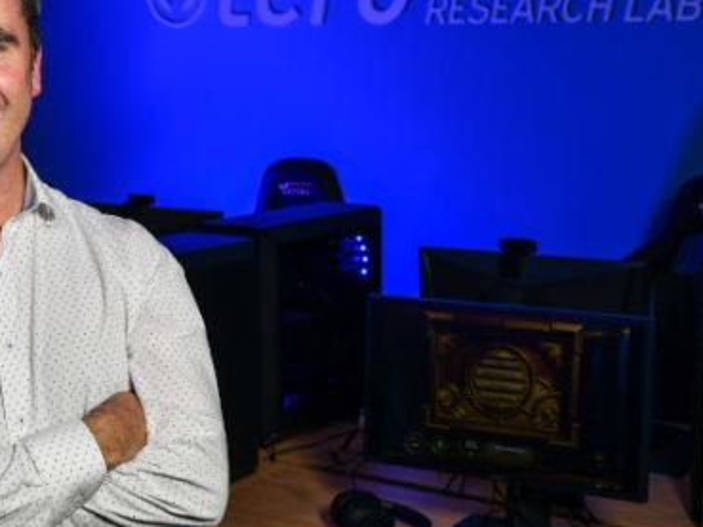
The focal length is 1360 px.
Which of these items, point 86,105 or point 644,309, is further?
point 86,105

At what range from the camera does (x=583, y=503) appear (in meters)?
2.79

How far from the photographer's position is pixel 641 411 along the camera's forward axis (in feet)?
7.96

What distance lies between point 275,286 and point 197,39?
368 centimetres

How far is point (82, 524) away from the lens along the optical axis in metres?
1.66

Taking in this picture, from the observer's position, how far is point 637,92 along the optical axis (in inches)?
213

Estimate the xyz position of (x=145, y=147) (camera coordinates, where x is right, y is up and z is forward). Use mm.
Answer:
(-1017, 576, 6684)

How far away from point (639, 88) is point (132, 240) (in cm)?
388

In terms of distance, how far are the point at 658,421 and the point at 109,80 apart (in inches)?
162

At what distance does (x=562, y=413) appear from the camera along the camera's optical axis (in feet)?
8.14

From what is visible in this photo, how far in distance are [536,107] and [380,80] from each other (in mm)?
720

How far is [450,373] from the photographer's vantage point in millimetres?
2557

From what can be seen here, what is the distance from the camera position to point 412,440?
2.61 meters

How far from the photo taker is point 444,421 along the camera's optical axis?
2578 millimetres

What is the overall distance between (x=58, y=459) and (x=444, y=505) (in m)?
1.36

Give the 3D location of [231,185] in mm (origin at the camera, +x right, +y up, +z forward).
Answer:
(-568, 370, 6430)

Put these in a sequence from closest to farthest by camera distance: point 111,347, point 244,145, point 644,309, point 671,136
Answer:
1. point 111,347
2. point 644,309
3. point 671,136
4. point 244,145

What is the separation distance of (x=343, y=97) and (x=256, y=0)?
2.14 feet

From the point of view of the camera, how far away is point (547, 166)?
5625 mm

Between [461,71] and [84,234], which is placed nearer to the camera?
[84,234]

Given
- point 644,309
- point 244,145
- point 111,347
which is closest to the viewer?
point 111,347

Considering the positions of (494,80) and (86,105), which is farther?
(86,105)

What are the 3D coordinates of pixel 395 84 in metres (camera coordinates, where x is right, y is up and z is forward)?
(0.19, 0.77, 5.91)
